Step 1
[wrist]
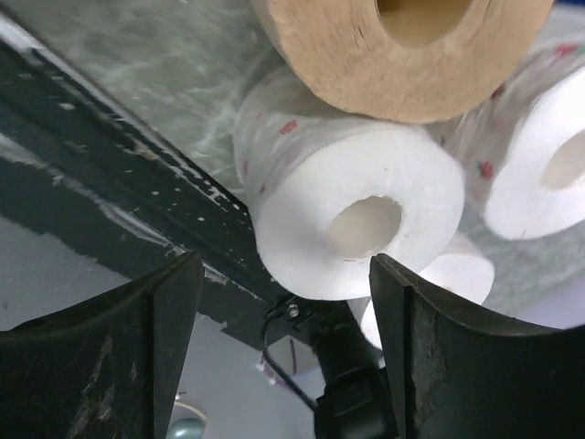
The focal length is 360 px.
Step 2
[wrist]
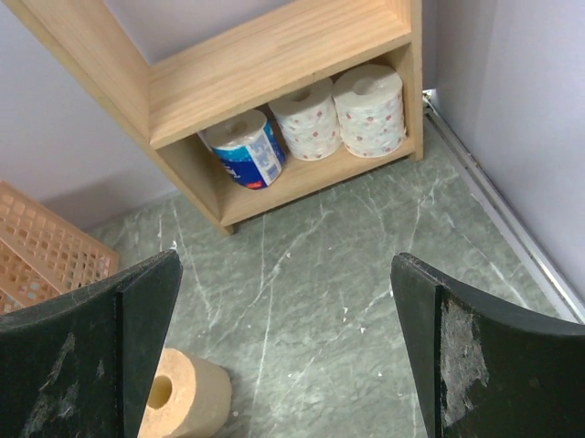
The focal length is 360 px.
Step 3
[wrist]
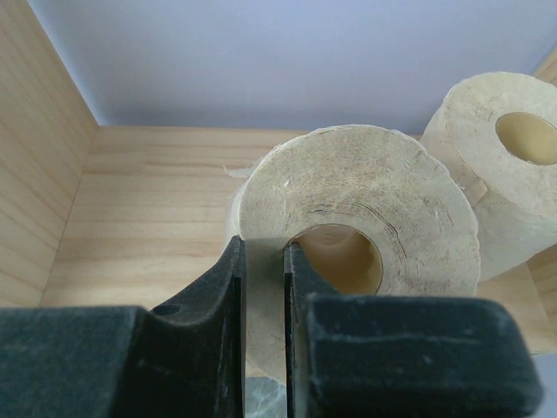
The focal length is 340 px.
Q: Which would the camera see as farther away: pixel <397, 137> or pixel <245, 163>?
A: pixel <245, 163>
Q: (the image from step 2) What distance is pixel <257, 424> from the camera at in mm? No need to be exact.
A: ~516 millimeters
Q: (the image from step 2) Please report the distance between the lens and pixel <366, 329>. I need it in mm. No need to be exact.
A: ~545 millimeters
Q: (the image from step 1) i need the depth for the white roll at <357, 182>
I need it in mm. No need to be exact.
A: ~159 millimeters
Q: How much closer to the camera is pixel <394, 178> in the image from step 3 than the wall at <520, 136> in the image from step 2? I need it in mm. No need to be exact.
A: 397 millimeters
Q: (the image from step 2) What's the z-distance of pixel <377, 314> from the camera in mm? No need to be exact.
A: ~553 millimeters
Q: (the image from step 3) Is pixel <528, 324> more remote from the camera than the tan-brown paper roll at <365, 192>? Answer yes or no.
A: yes
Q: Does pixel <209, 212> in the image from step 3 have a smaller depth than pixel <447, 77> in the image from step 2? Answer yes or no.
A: yes
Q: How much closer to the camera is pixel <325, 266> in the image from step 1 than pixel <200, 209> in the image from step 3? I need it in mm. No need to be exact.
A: 98 millimeters
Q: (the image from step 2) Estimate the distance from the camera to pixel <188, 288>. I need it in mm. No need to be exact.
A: ~676 millimeters
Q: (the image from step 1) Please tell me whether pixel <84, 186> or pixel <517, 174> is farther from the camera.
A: pixel <84, 186>
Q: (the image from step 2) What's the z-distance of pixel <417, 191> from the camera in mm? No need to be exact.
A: ~647 millimeters
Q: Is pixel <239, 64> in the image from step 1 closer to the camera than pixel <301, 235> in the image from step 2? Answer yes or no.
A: yes
